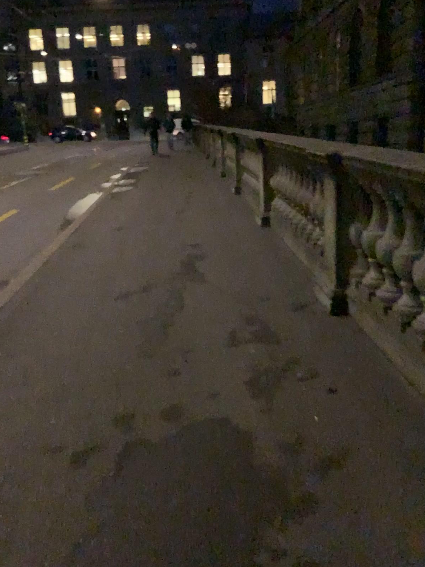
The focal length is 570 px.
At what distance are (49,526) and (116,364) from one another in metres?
1.38

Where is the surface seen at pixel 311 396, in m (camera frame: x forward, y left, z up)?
(2.76, -0.48, -0.54)

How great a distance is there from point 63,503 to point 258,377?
1.23 meters

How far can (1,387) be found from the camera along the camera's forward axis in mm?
3122

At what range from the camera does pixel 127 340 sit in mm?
3699

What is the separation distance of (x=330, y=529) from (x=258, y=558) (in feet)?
0.89

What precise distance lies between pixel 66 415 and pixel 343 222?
2.09m

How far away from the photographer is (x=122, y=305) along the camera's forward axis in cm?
440

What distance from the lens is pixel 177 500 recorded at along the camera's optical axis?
210 centimetres

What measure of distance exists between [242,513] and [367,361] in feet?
4.40

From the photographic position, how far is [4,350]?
3.66 metres

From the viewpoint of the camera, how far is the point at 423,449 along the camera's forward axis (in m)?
2.28

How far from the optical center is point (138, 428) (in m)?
2.62

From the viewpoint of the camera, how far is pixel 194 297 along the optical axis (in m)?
4.45

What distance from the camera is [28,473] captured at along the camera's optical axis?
2.33 m

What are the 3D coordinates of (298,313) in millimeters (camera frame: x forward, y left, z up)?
(3874, -578, -201)

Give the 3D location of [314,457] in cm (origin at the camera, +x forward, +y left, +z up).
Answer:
(228, -40, -69)

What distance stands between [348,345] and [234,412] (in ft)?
3.06
